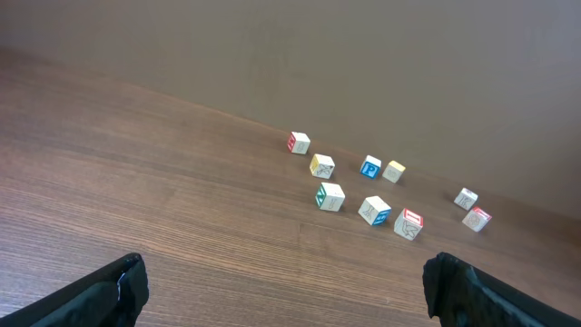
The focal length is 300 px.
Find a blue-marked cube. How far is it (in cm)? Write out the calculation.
Location: (374, 210)
Opposite edges: (364, 200), (385, 220)
Size in pixels = √((385 − 364)² + (220 − 200)²) = 29 px
Real size ≈ 4.4 cm
Distance from the camera = focal length × real size / size in pixels = 300 × 4.4 / 29 = 45.5 cm
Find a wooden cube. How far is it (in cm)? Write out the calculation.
Location: (329, 196)
Opposite edges: (328, 210), (332, 183)
Size in pixels = √((332 − 328)² + (210 − 183)²) = 27 px
Real size ≈ 4.0 cm
Distance from the camera = focal length × real size / size in pixels = 300 × 4.0 / 27 = 44.4 cm
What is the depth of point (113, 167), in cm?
36.2
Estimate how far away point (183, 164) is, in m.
0.41
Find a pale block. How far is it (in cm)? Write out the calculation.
Location: (321, 166)
Opposite edges: (310, 162), (332, 170)
Size in pixels = √((332 − 310)² + (170 − 162)²) = 23 px
Real size ≈ 3.9 cm
Distance from the camera = focal length × real size / size in pixels = 300 × 3.9 / 23 = 50.9 cm
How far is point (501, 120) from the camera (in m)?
0.62
